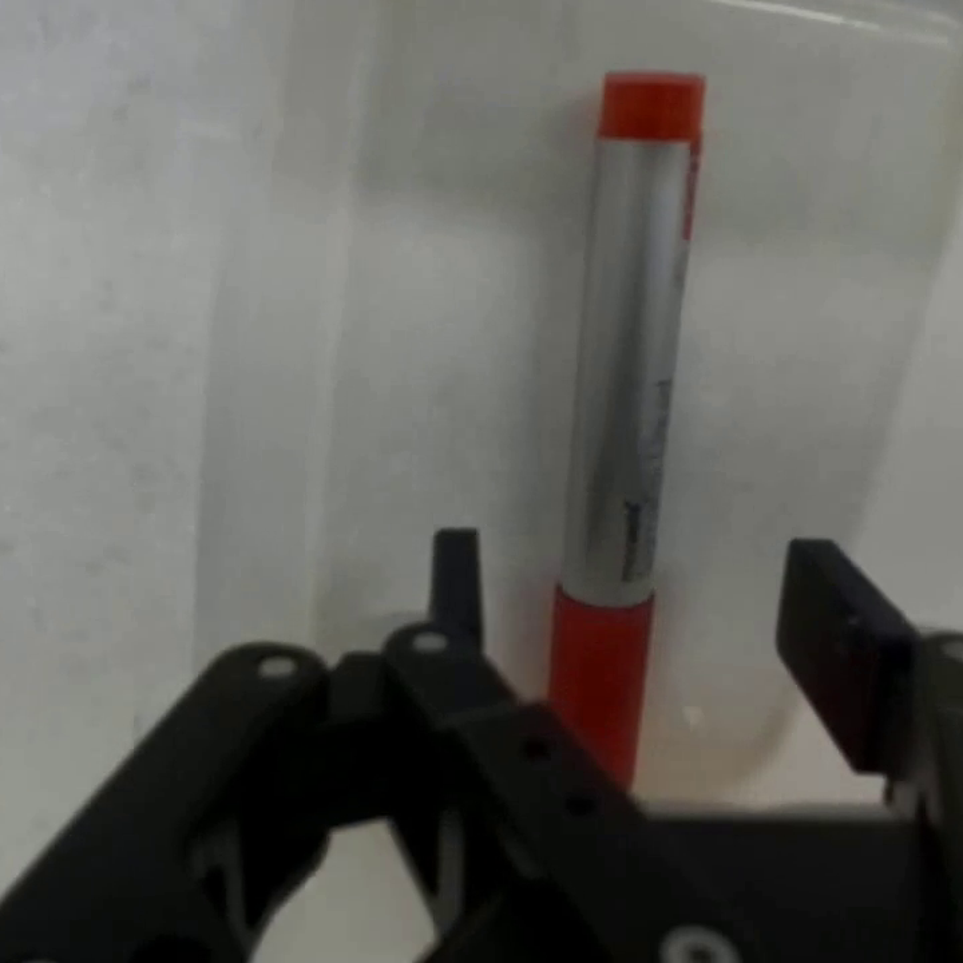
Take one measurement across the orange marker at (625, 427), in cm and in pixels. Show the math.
Physical size ≈ 1.7 cm
Edges: (576, 423), (668, 432)
Apparent size = √((668 - 576)² + (432 - 423)²) = 92 px
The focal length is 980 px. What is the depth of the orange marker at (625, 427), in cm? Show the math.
Distance = focal length · physical size / apparent size = 980 · 1.7 / 92 = 18.1 cm
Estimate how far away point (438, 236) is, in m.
0.174
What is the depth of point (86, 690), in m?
0.205
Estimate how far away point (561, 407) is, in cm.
18.7
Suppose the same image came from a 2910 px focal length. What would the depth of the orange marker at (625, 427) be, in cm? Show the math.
Distance = focal length · physical size / apparent size = 2910 · 1.7 / 92 = 53.8 cm
